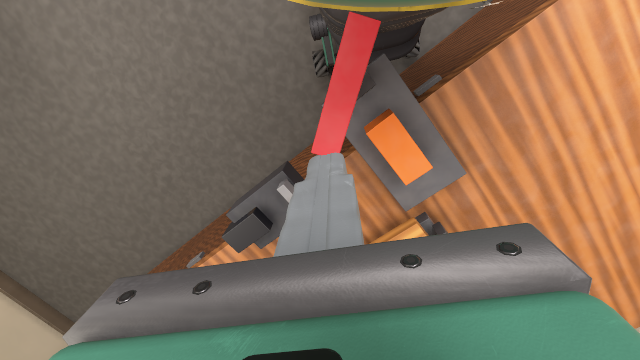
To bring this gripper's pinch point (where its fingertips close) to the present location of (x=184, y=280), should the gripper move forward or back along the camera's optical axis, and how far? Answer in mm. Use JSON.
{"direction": "back", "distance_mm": 109}

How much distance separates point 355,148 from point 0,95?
6.787 feet

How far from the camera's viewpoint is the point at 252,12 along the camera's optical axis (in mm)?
1367

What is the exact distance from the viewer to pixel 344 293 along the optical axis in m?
0.062

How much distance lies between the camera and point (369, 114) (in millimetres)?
622

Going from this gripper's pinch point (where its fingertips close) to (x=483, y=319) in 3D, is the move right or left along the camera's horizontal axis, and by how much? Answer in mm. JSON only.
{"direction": "right", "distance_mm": 21}

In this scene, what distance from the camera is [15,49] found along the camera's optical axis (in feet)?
4.908

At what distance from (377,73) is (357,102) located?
2.67 inches

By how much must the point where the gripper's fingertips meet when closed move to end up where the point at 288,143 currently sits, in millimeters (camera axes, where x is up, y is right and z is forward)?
(192, -176, 1411)

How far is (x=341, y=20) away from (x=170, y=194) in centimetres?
159.7

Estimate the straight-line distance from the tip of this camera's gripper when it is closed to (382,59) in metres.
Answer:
0.471

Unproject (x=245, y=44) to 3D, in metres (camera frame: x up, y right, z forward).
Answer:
(0.652, -0.358, 1.421)

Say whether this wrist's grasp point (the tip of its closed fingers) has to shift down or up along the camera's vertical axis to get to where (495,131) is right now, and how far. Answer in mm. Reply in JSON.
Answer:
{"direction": "up", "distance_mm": 101}

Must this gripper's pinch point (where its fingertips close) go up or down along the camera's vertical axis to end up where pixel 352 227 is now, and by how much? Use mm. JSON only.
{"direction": "down", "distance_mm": 21}

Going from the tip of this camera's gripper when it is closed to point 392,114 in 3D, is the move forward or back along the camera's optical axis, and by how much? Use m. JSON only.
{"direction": "forward", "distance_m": 0.368}

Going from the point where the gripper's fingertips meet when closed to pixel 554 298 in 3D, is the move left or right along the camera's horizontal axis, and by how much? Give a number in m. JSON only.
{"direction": "right", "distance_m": 0.034}

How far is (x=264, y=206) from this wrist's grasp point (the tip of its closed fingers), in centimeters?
50.6

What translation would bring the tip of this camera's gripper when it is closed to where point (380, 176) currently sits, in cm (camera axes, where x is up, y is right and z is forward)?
(0.3, 13.2, 48.8)

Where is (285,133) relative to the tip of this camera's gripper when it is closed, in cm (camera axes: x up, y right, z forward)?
(24.3, -19.0, 139.1)

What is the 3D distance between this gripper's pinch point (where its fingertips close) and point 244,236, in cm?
52.9
